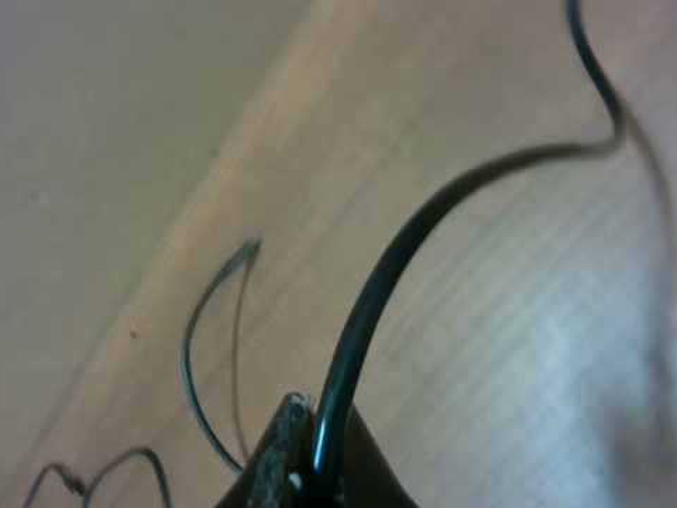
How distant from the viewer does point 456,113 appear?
26.4 centimetres

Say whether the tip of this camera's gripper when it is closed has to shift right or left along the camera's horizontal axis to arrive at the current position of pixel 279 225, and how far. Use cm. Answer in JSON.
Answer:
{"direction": "left", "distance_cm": 4.1}

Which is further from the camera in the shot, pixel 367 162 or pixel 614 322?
pixel 367 162

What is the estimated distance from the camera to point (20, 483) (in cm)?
53.4

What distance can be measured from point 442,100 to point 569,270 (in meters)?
0.126

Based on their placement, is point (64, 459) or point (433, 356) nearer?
point (433, 356)

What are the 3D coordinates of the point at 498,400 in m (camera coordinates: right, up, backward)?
(0.074, -0.067, -0.213)

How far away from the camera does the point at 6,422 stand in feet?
1.610

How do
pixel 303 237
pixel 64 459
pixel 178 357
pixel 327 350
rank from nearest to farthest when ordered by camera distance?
pixel 327 350, pixel 303 237, pixel 178 357, pixel 64 459

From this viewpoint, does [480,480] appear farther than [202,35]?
No

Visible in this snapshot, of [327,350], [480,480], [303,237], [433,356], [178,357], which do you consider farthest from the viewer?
[178,357]

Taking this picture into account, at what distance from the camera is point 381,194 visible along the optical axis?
0.937ft

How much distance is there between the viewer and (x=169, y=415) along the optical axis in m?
0.372

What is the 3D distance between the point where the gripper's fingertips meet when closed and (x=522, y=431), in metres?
0.143

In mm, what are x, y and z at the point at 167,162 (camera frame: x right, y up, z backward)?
(-153, 81, -404)

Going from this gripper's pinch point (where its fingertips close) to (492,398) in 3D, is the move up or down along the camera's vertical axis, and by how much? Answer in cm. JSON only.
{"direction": "down", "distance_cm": 3.3}

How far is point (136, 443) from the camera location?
394 millimetres

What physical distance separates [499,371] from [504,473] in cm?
4.4

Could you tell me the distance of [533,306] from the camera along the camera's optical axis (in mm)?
213

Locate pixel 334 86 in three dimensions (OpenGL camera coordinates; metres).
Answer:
(-0.003, 0.124, -0.338)

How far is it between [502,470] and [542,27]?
0.223 meters

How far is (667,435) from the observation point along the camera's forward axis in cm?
17.2

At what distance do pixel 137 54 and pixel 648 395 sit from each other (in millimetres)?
376

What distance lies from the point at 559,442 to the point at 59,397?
1.708 ft

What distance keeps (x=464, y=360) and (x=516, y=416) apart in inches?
1.35

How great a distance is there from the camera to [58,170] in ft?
1.181

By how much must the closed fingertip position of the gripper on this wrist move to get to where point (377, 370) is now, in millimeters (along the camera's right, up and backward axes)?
(24, -31, -163)
